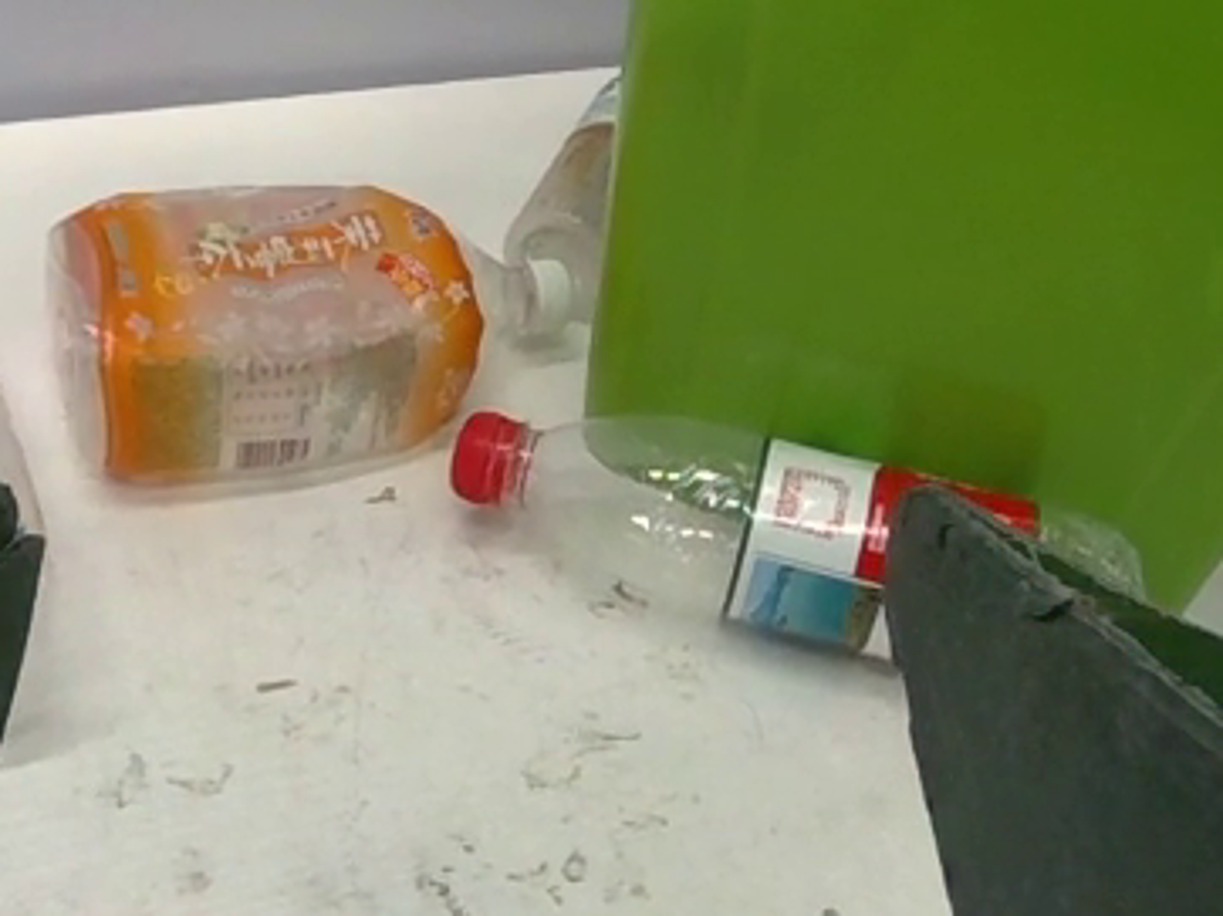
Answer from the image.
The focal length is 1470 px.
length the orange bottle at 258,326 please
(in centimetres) Roughly 20.2 cm.
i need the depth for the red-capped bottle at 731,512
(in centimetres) Roughly 47.9 cm.
